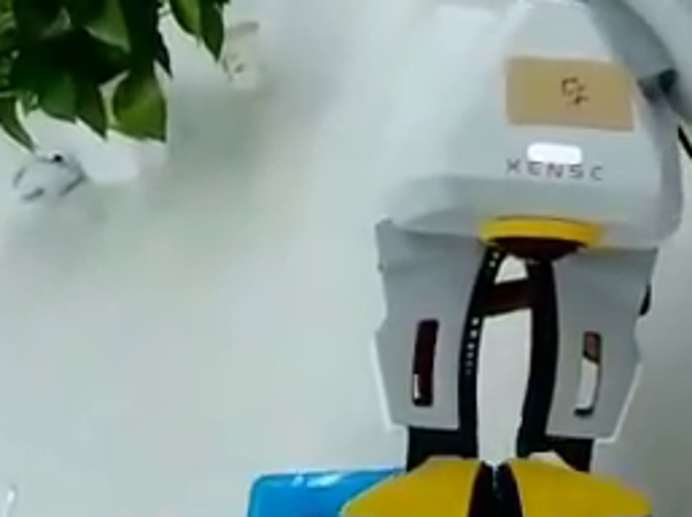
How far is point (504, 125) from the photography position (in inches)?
4.03

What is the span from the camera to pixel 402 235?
6.54 inches

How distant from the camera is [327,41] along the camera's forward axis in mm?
835

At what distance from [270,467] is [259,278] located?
17.1cm

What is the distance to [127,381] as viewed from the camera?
0.414 metres

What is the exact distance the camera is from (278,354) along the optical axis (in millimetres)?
398

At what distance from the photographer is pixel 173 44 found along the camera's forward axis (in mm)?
1031

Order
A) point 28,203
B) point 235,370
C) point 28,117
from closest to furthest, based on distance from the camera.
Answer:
1. point 235,370
2. point 28,117
3. point 28,203

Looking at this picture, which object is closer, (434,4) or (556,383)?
(556,383)

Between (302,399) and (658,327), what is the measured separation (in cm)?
23.6

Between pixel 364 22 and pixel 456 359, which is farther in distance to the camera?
pixel 364 22

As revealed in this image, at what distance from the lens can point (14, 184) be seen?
0.685 meters

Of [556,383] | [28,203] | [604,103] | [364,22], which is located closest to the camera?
[604,103]

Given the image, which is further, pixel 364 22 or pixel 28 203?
pixel 364 22

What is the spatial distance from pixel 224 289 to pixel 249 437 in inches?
5.77

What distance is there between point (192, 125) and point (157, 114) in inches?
7.19

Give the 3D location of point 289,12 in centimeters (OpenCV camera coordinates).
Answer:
(-12.5, -45.8, 100.9)

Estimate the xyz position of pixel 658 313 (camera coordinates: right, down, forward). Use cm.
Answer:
(20.3, 4.0, 33.4)

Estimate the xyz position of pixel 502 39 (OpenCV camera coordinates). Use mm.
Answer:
(31, -45, 107)

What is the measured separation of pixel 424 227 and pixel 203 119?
2.156 feet

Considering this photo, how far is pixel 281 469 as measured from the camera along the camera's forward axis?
0.330m

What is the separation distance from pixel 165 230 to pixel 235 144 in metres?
0.151

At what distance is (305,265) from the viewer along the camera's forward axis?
46.1 cm
